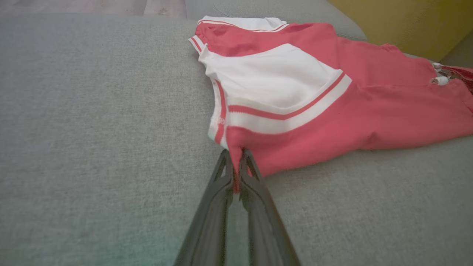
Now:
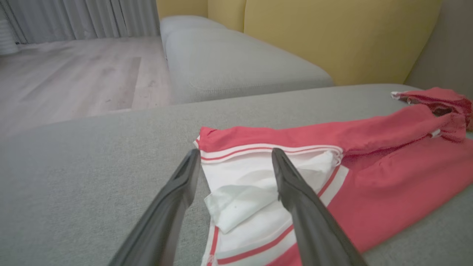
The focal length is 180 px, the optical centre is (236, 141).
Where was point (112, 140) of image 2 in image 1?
[135, 34]
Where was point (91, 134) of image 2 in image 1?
[108, 24]
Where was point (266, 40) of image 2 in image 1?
out of view
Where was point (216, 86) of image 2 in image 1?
[246, 15]
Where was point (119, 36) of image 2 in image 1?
out of view
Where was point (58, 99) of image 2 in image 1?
[57, 10]
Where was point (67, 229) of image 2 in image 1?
[86, 106]
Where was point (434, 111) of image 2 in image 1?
[472, 90]
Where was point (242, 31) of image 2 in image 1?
out of view
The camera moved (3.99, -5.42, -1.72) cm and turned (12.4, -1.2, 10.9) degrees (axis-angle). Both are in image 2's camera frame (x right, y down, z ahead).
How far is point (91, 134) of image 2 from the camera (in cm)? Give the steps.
Match in image 1: (108, 24)
Lens distortion: too large to triangulate
Depth by eye ≈ 26.0 cm
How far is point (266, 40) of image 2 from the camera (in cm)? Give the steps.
Match in image 1: out of view, so can't triangulate
Depth by eye ≈ 109.3 cm
